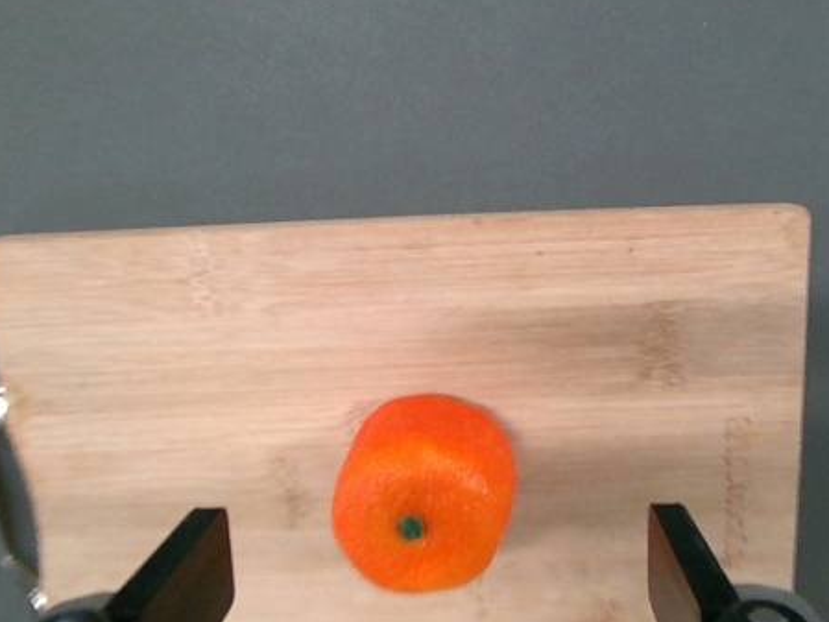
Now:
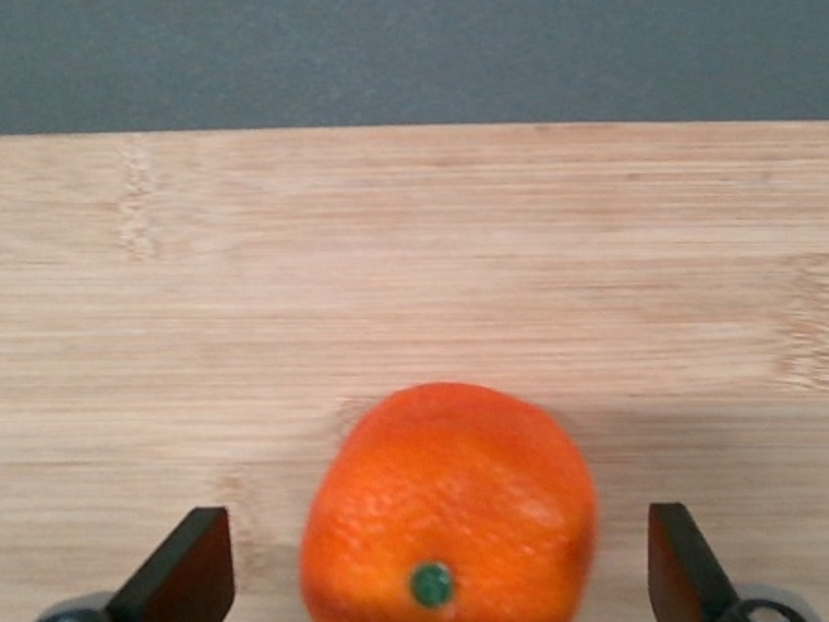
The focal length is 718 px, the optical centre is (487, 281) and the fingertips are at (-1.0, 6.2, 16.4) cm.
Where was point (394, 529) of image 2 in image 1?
[387, 498]
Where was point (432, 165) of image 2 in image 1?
[402, 248]
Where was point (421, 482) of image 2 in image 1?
[402, 471]
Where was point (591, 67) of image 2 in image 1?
[510, 168]
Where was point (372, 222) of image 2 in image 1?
[363, 287]
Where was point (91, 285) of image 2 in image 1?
[175, 334]
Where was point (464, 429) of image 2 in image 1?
[428, 437]
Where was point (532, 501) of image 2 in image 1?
[471, 478]
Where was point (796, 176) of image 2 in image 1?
[651, 249]
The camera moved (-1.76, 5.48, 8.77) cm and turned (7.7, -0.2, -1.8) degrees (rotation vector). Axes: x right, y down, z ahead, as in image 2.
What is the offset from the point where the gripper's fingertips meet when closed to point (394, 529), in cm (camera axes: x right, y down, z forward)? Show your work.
Same point in image 1: (387, 498)
Lens distortion: small
Corrected for the turn = (387, 498) rotated by (-7.7, 0.2, 1.8) degrees = (376, 605)
Parallax in y = 605 - 529 = 76 px
Pixels from centre = 605 - 281 = 324 px
Depth = (focal length · move down - pixels from centre · move ahead) / parallax = (718 · 5.48 - 324 · 8.77) / 76 = (3934.64 - 2841.48) / 76 = 1093.16 / 76 = 14.4 cm
Right of the camera = (x - centre x) · depth / focal length = (394 - 487) · 14.4 / 718 = -1.9 cm
Down from the camera = (y - centre y) · depth / focal length = (529 - 281) · 14.4 / 718 = 5.0 cm
From the fingertips = (right, down, depth) - fingertips = (-1.9, 5.0, 14.4) - (-1.0, 6.2, 16.4) = (-0.9, -1.2, -2.0) cm
Would closing now pinch that exact spot? maybe
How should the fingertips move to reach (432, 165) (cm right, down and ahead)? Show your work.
Same point in image 1: (402, 248)
Lens distortion: small
Corrected for the turn = (402, 248) rotated by (-7.7, 0.2, 1.8) degrees = (404, 342)
Parallax in y = 342 - 165 = 177 px
Pixels from centre = 342 - 281 = 61 px
Depth = (focal length · move down - pixels from centre · move ahead) / parallax = (718 · 5.48 - 61 · 8.77) / 177 = (3934.64 - 534.97) / 177 = 3399.67 / 177 = 19.2 cm
Right of the camera = (x - centre x) · depth / focal length = (432 - 487) · 19.2 / 718 = -1.5 cm
Down from the camera = (y - centre y) · depth / focal length = (165 - 281) · 19.2 / 718 = -3.1 cm
From the fingertips = (right, down, depth) - fingertips = (-1.5, -3.1, 19.2) - (-1.0, 6.2, 16.4) = (-0.5, -9.3, 2.8) cm
Would closing now pinch that exact spot? no
